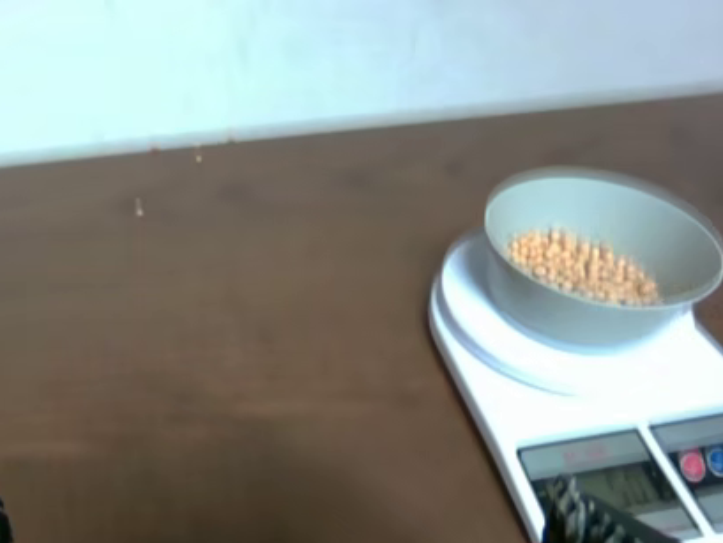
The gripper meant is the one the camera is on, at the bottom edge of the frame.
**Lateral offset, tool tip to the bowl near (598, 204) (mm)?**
That's 192 mm to the right.

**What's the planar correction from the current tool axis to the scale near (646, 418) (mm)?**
The gripper should go 189 mm to the right and 102 mm down.

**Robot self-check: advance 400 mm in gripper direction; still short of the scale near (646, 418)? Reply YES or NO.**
NO

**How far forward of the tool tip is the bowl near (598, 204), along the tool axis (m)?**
Roughly 0.268 m ahead of the tips.

